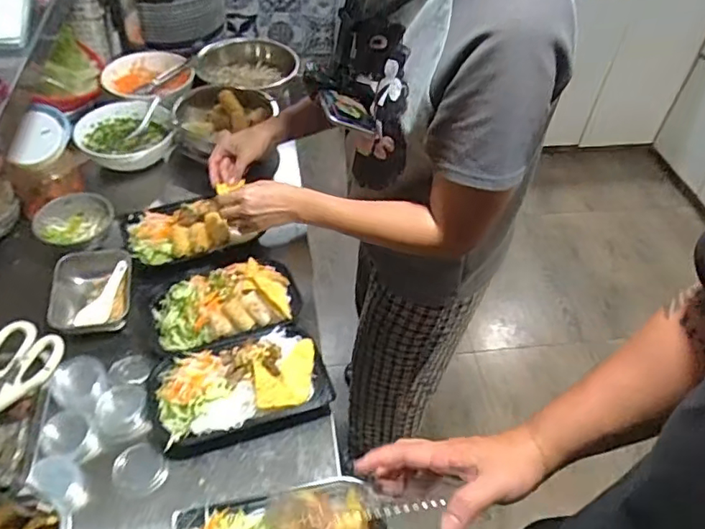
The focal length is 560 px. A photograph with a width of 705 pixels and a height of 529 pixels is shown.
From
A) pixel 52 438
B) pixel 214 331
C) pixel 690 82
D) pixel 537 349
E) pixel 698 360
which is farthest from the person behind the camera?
pixel 690 82

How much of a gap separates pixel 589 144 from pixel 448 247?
2.260 m

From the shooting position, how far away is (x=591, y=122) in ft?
8.273

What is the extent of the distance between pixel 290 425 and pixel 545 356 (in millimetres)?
1334

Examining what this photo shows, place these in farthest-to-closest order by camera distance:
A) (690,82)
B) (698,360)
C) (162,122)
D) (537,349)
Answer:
1. (690,82)
2. (537,349)
3. (162,122)
4. (698,360)

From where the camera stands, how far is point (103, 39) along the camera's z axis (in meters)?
1.307

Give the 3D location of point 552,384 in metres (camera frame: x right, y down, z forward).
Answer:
(0.639, 0.383, 1.774)

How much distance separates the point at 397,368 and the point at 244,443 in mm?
449

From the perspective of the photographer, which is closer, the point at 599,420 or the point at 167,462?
the point at 599,420

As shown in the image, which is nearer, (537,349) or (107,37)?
(107,37)

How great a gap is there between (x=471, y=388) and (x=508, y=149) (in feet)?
4.223

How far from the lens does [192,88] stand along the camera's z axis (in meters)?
1.146

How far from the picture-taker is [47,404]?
702 millimetres

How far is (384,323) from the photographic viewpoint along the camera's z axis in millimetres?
1005

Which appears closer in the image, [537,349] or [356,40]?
[356,40]

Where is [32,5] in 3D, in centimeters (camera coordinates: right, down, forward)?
(-35.1, -28.4, 60.9)

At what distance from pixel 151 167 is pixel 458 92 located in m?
0.659

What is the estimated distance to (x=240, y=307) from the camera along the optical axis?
77.7 cm

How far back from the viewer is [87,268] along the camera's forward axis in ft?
2.787

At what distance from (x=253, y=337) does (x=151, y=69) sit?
757mm

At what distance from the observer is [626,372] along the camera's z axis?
18.28 inches

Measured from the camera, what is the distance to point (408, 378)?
1120 millimetres

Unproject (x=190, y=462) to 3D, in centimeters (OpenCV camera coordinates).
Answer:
(-20.1, 24.5, 68.7)
